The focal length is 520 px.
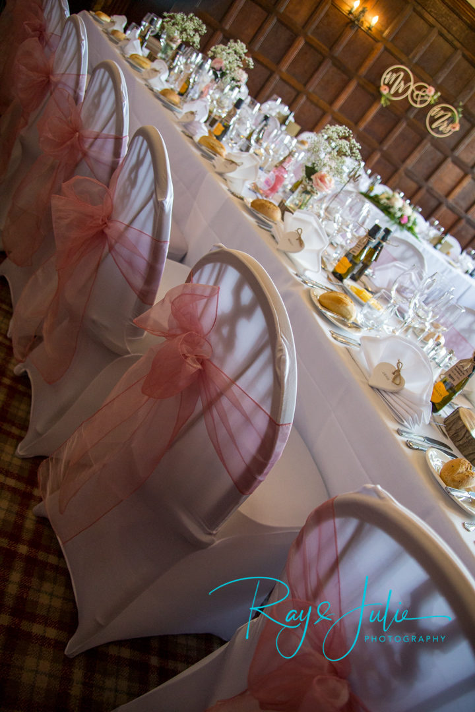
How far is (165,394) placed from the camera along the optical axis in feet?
3.20

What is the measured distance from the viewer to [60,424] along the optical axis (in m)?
1.54

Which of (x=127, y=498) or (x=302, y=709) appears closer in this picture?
(x=302, y=709)

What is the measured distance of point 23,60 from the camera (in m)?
2.21

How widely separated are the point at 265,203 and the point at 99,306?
105 centimetres

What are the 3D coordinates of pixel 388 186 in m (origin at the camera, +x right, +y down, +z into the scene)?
(2.07, -2.32, 7.19)

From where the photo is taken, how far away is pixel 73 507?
125 cm

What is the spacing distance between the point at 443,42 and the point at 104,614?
7449 millimetres

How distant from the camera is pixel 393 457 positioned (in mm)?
1188

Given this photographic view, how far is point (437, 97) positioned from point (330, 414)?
21.7 feet

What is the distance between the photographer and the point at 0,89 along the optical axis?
3229 mm

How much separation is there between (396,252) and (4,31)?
316 cm

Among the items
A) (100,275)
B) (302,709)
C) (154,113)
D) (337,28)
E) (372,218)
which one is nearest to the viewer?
(302,709)

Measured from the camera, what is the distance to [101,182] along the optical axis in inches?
60.1

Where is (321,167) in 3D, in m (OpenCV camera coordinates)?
(0.41, -0.93, 2.58)

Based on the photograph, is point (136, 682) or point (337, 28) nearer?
point (136, 682)

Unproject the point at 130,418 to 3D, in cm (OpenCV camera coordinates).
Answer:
(-23, 13, 111)

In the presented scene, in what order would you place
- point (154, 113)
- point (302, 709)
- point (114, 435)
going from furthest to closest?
point (154, 113), point (114, 435), point (302, 709)

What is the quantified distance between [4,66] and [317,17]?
451 centimetres

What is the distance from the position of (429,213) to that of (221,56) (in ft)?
15.1

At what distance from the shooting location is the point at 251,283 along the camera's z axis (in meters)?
0.89

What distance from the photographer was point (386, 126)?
6.89m

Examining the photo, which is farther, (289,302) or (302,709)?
(289,302)
